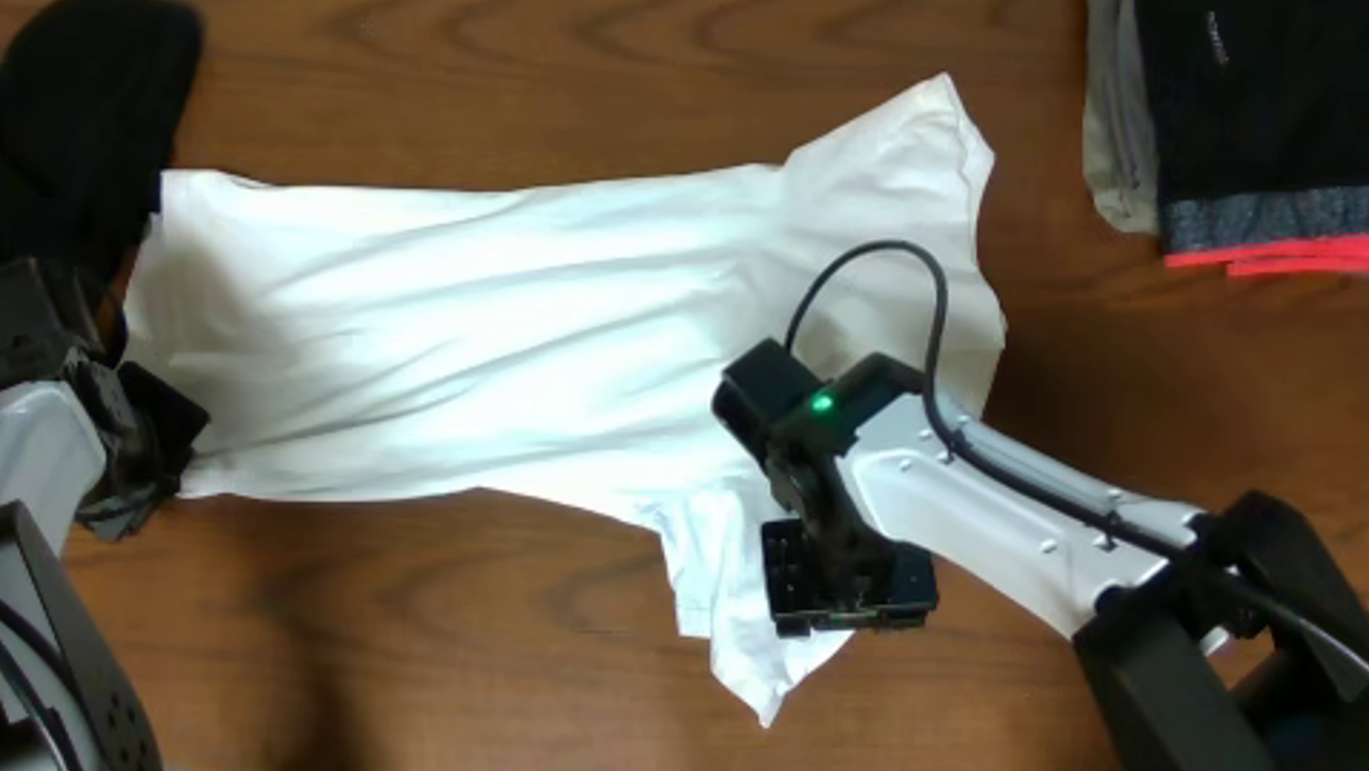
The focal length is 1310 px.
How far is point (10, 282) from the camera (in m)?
0.723
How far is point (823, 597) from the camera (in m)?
0.788
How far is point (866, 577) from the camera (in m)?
0.755
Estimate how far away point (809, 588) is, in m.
0.792
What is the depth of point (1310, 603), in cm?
46.1
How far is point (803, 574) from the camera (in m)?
0.798
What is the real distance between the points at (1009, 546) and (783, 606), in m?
0.274
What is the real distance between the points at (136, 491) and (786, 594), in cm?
41.3
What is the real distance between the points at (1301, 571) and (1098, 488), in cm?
8.3
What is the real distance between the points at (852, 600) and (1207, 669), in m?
0.335
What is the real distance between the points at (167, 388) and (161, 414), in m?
0.017
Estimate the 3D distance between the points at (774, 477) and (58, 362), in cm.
36.9
